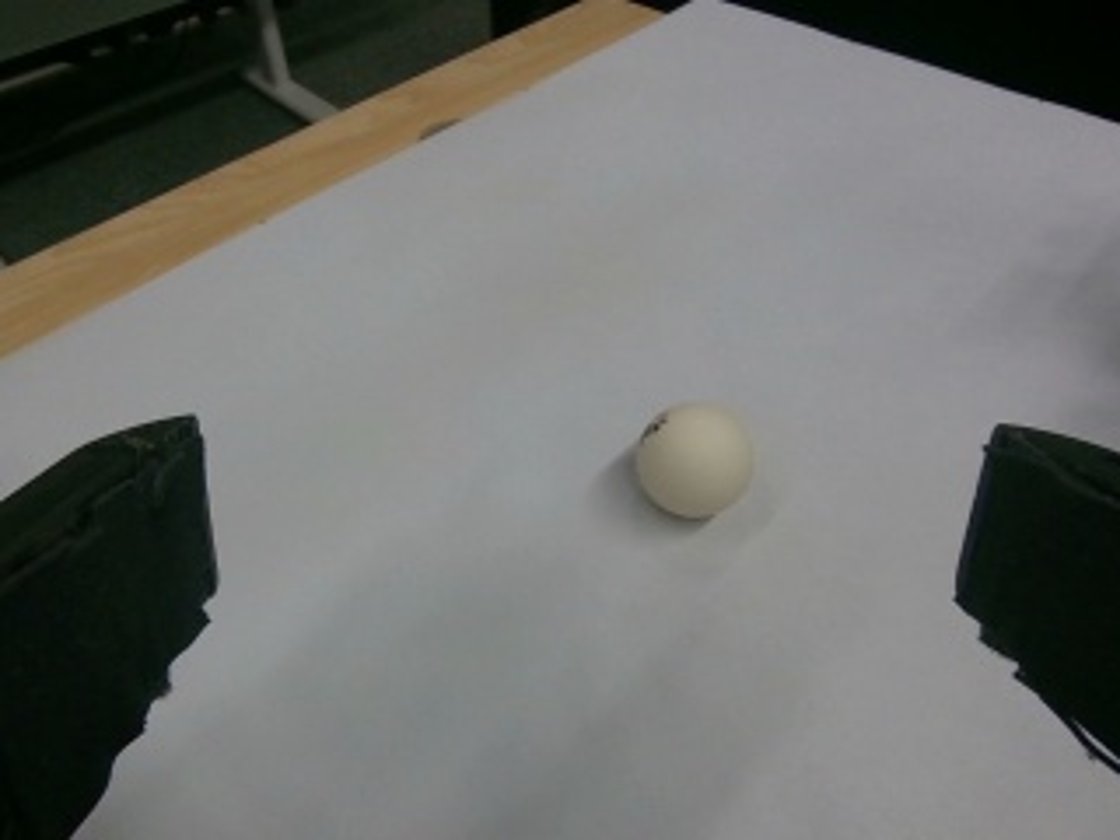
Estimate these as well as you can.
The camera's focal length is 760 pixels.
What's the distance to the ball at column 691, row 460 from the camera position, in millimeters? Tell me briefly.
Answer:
Looking through the camera, the ball at column 691, row 460 is about 250mm away.
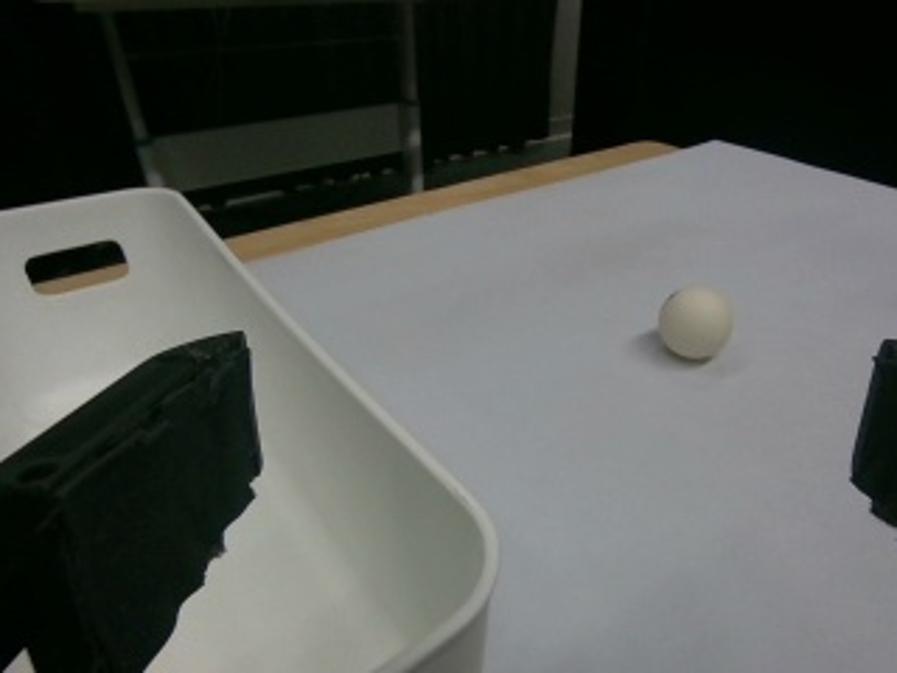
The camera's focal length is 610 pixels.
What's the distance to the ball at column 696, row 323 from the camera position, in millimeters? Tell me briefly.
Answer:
Looking through the camera, the ball at column 696, row 323 is about 323mm away.
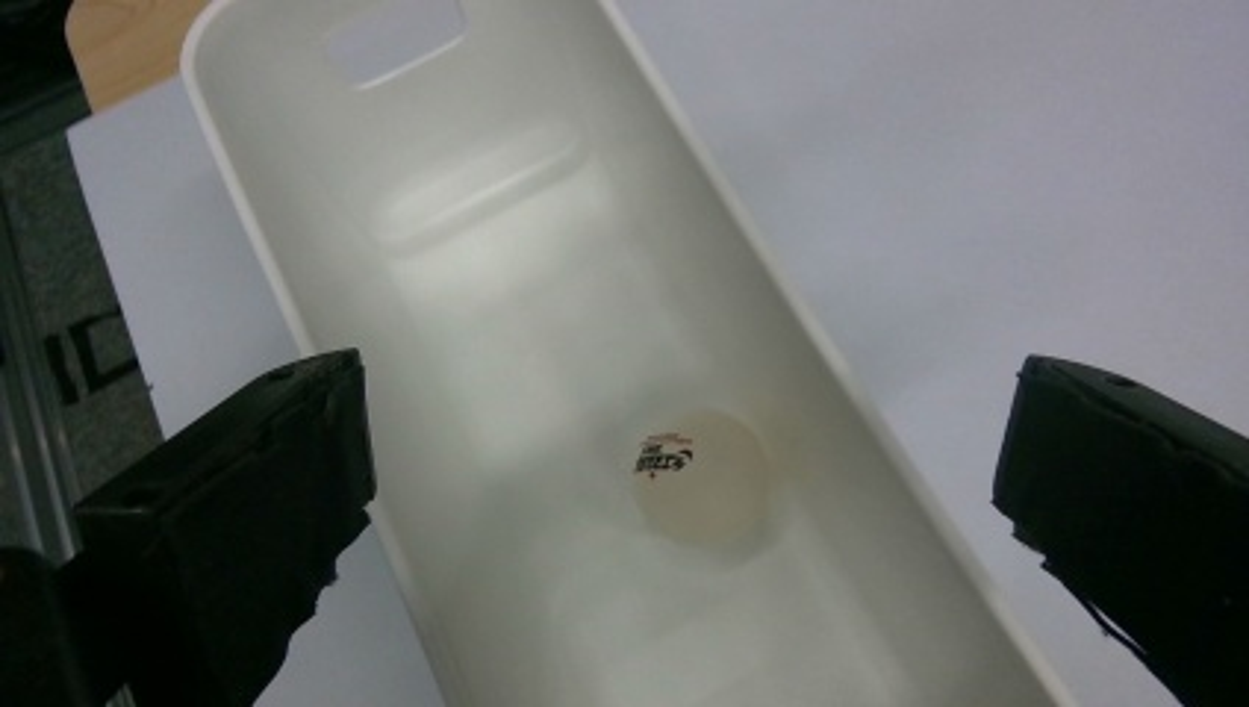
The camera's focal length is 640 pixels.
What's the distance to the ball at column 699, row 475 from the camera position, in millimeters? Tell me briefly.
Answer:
Looking through the camera, the ball at column 699, row 475 is about 209mm away.
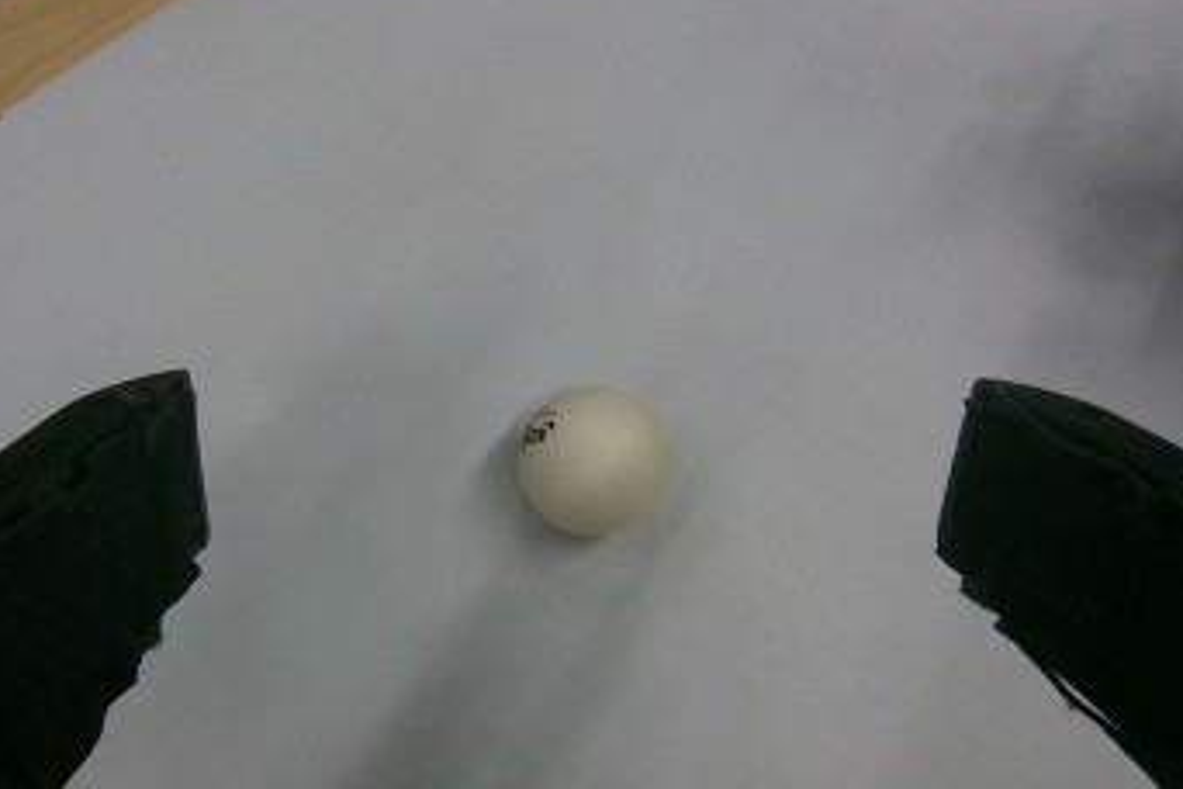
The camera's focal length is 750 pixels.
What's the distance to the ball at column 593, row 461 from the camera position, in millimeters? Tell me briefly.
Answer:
Looking through the camera, the ball at column 593, row 461 is about 188mm away.
